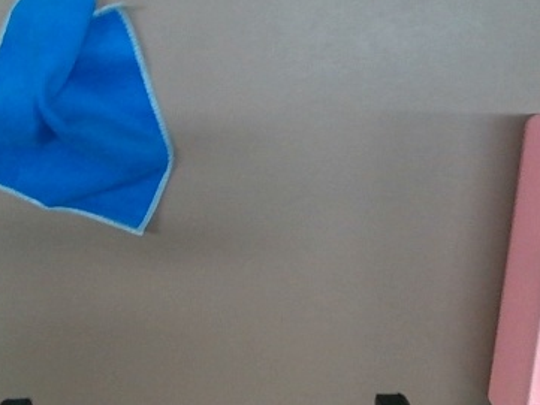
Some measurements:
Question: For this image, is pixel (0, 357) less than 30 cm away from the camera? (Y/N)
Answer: N

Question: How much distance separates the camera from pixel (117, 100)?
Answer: 53.3 cm

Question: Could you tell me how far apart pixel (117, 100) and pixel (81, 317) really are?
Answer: 22.7 cm

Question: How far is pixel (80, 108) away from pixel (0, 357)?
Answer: 28.4 cm

